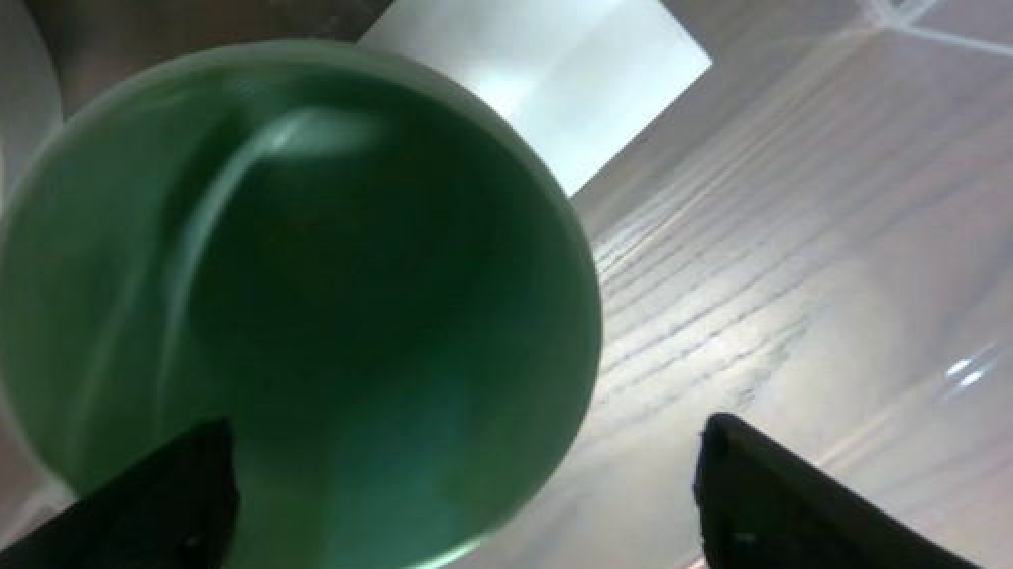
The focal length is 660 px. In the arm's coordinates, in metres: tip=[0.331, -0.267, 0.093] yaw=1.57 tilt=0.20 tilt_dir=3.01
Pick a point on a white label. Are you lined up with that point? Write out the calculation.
White label: at (549, 27)
Where the gripper would land: (439, 242)
Error right in the image: about 0.029 m
Error up in the image: about 0.061 m
Image right, in the arm's axes = (cos(yaw), sin(yaw)) = (cos(1.57), sin(1.57)) = (0.001, 1.000)
Image up, in the arm's axes = (-sin(yaw), cos(yaw)) = (-1.000, 0.001)
Move = error right * image right + error up * image up = 0.029 * (0.001, 1.000) + 0.061 * (-1.000, 0.001) = (-0.061, 0.029) m
Goal = tip + move = (0.331, -0.267) + (-0.061, 0.029) = (0.270, -0.238) m
Length of the move = sqrt((-0.061)^2 + 0.029^2) = 0.068 m
Lined up (within 0.02 m)? 0.068 >= 0.02, so no
